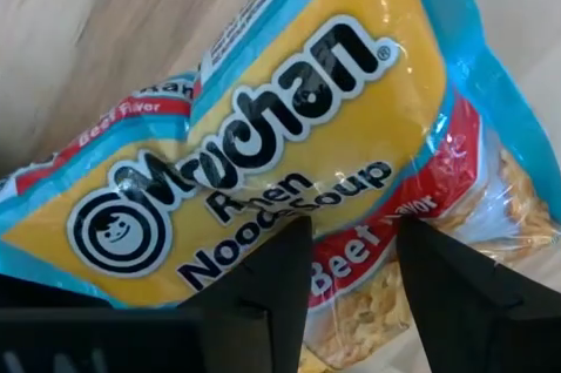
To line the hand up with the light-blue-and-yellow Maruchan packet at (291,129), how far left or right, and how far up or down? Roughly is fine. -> Left by 0.02 meters, up by 0.04 meters
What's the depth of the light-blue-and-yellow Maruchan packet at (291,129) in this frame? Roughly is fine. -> 0.08 meters
